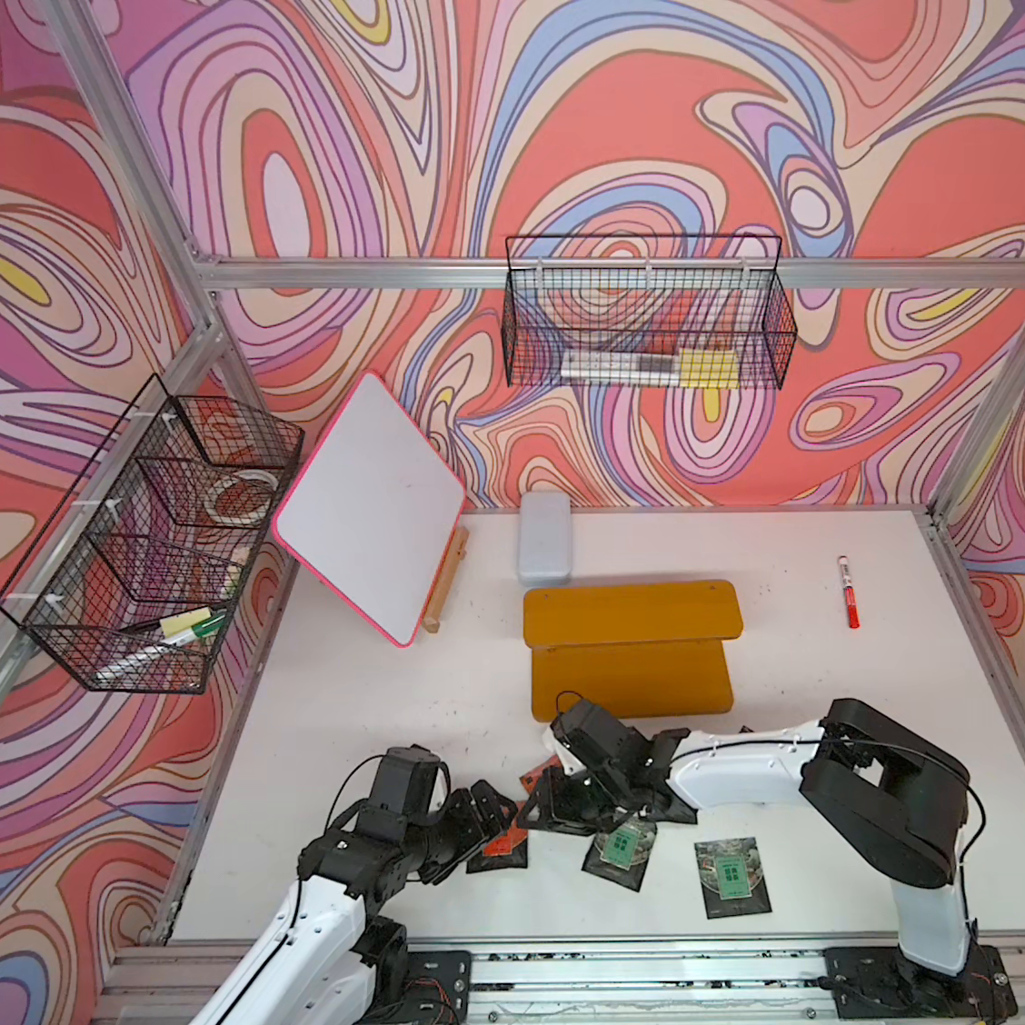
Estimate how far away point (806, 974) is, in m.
0.784
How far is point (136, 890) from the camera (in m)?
0.805
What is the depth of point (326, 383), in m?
1.065
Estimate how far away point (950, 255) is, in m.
0.921
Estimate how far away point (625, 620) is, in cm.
89.8
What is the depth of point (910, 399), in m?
1.088
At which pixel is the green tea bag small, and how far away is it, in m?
(621, 856), 0.836 m
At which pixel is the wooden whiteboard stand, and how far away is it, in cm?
(457, 552), 109.0 cm
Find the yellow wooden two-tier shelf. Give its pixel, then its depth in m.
(641, 650), 1.027 m
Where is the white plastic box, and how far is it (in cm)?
(544, 515), 119.5 cm
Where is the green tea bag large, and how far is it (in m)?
(731, 880), 0.821 m
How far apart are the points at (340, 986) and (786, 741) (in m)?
0.456
